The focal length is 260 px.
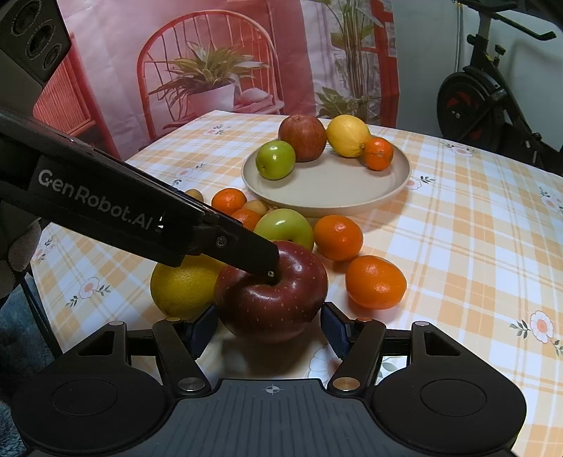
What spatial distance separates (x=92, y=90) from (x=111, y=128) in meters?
0.136

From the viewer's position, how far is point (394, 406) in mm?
44

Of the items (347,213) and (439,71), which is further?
(439,71)

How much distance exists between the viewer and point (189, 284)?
0.156 metres

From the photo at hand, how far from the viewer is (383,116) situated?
880 millimetres

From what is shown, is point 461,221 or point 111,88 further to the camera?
point 111,88

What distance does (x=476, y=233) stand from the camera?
0.198 metres

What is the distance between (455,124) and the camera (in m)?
0.987

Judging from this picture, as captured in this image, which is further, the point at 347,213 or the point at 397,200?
the point at 397,200

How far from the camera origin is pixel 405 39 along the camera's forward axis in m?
0.884

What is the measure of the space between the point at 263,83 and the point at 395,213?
0.661 meters

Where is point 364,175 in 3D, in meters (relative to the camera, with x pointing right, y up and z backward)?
(0.111, 0.083, -0.289)

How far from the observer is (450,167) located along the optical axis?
0.285 metres

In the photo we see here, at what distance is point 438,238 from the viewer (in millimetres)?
205

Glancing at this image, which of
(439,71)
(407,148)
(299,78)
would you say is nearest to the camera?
(407,148)

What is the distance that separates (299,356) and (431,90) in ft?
5.229

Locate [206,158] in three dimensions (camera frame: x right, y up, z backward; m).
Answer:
(-0.106, 0.145, -0.411)

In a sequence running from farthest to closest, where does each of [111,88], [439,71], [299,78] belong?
[439,71] > [299,78] > [111,88]

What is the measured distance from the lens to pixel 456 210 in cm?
22.6

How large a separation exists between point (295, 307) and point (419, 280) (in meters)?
0.123

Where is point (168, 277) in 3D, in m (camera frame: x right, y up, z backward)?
(-0.064, -0.020, -0.157)

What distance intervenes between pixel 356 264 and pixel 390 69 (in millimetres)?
974
